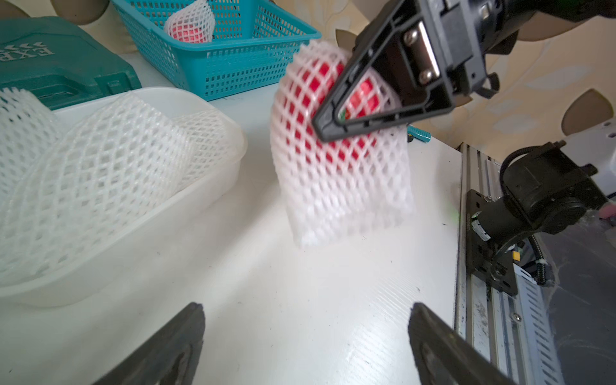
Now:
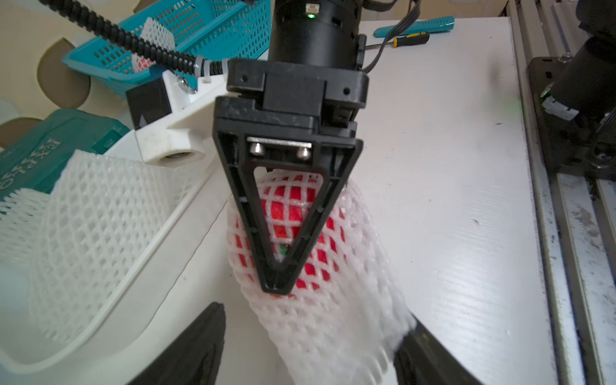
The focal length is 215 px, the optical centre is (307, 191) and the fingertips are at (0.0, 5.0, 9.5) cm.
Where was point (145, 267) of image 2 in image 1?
[141, 227]
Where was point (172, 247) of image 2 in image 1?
[168, 218]
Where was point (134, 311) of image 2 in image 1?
[105, 269]
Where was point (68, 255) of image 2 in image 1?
[79, 185]
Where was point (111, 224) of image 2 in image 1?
[135, 174]
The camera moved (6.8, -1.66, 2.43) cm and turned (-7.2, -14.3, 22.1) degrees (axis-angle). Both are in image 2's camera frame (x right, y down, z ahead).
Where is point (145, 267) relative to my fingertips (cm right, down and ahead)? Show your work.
In image 1: (141, 227)
Lens distortion: small
Corrected for the turn = (141, 227) rotated by (7.2, 14.3, -22.1) degrees = (232, 239)
Disparity in x = 232 − 145 = 87 px
Pixels from centre = 232 − 307 = -75 px
Depth = (focal length × move right − pixels from centre × move ahead) ÷ disparity = (215 × 6.8 − (-75) × 2.43) ÷ 87 = (1462 − (-182.25)) ÷ 87 = 1644.25 ÷ 87 = 18.9 cm
Right of the camera ≈ -14.2 cm
Down from the camera ≈ 6.3 cm
Offset = (right, down, depth) − fingertips = (-14.2, 6.3, 18.9) − (0.0, 5.0, 9.5) = (-14.2, 1.3, 9.4) cm
Would the fingertips close on that exact spot? no
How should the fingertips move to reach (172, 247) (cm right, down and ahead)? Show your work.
In image 1: (168, 218)
Lens distortion: small
Corrected for the turn = (168, 218) rotated by (7.2, 14.3, -22.1) degrees = (248, 224)
Disparity in x = 248 − 172 = 76 px
Pixels from centre = 248 − 307 = -59 px
Depth = (focal length × move right − pixels from centre × move ahead) ÷ disparity = (215 × 6.8 − (-59) × 2.43) ÷ 76 = (1462 − (-143.37)) ÷ 76 = 1605.37 ÷ 76 = 21.1 cm
Right of the camera ≈ -13.2 cm
Down from the camera ≈ 5.2 cm
Offset = (right, down, depth) − fingertips = (-13.2, 5.2, 21.1) − (0.0, 5.0, 9.5) = (-13.2, 0.2, 11.6) cm
Would the fingertips close on that exact spot? no
